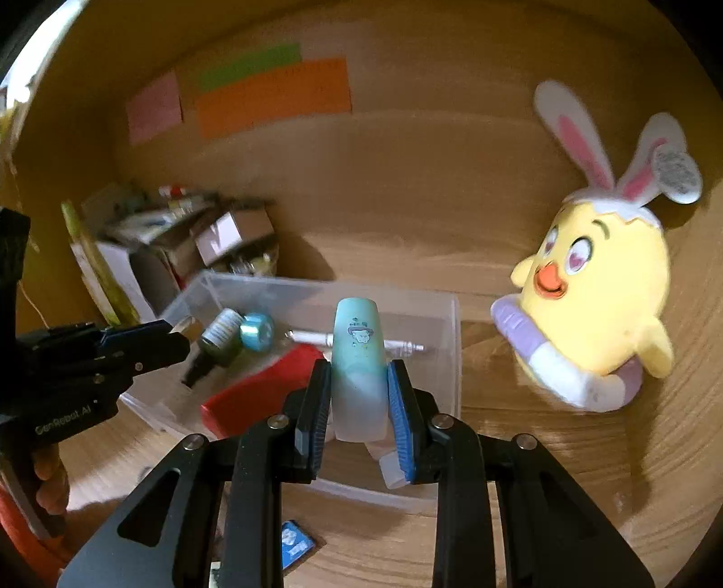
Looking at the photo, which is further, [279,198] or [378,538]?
[279,198]

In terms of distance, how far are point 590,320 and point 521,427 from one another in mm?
110

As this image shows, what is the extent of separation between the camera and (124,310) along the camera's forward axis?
0.311 metres

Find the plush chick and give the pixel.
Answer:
(597, 299)

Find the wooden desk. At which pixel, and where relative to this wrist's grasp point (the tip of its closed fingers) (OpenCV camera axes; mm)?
(565, 452), offset (178, 94, 32)

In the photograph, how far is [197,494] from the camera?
0.045 m

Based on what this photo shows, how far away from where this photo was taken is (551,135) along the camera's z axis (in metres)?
0.185

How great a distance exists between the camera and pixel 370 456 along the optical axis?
19.2cm

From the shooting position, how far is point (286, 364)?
258 millimetres

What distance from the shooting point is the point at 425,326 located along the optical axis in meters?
0.241

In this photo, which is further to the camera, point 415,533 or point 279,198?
point 279,198

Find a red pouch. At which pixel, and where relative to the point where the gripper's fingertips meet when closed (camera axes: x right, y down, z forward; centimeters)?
(253, 389), offset (-8.9, 4.0, 9.1)

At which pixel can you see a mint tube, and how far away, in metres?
[359,344], 0.125 metres

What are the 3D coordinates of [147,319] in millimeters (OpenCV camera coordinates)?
(-295, 26, 313)

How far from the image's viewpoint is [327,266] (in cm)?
36.4

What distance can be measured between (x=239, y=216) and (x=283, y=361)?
16.7cm

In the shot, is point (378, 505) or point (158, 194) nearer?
point (378, 505)

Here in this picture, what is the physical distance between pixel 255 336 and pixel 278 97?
256 mm

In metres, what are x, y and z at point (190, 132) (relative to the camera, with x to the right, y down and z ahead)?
(-0.226, -0.229, 0.280)

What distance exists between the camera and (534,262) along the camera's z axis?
22.3 centimetres

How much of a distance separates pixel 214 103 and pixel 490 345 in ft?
1.414
